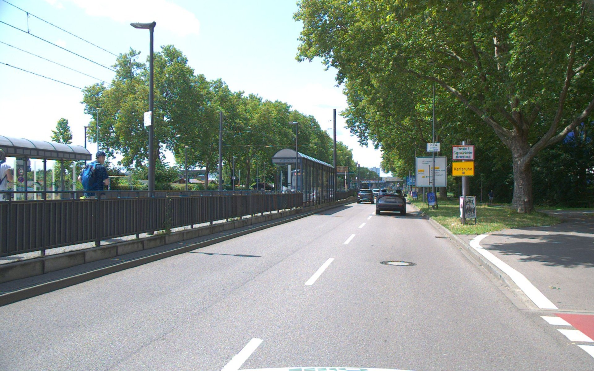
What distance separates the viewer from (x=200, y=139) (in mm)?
67880

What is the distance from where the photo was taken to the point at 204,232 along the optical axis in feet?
44.5

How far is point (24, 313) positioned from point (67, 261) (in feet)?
7.53

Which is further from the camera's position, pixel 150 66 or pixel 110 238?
pixel 150 66

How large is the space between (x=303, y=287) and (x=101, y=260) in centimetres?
372

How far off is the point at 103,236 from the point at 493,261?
785 centimetres

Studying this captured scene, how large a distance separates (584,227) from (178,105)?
50.8 metres

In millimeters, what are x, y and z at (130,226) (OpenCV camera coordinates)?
(-3437, 840, 10009)

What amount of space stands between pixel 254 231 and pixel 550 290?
10.4 m

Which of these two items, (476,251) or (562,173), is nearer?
(476,251)

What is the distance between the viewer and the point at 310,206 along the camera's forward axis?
31687 mm

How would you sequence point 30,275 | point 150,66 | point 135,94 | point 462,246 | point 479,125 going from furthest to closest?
1. point 135,94
2. point 479,125
3. point 462,246
4. point 150,66
5. point 30,275

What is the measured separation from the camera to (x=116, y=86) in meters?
56.8

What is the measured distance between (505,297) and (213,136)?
70603 millimetres

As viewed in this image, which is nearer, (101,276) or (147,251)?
(101,276)

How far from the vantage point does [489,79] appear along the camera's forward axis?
29.3 m

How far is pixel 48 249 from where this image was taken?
7631 mm

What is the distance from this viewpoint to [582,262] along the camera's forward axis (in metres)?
10.3

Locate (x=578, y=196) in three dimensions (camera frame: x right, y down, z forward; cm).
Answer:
(2768, 130, 4997)

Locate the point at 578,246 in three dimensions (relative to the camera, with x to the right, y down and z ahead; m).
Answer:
(7.11, 1.58, 12.85)

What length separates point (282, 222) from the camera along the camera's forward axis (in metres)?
20.8

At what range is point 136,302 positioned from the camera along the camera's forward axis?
6.50 m

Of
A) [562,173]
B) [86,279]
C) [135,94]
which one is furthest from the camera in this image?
[135,94]
